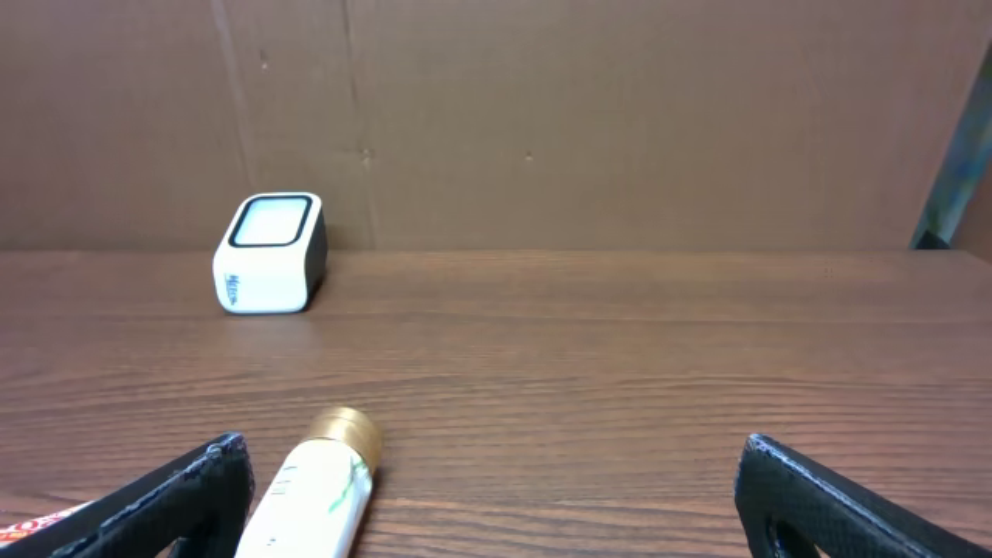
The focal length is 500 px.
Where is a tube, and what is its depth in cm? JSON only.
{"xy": [310, 489], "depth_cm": 25.6}
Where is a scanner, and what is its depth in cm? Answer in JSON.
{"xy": [270, 253], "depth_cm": 48.4}
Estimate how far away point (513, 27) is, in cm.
53.1
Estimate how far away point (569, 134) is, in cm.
57.8
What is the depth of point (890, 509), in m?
0.065
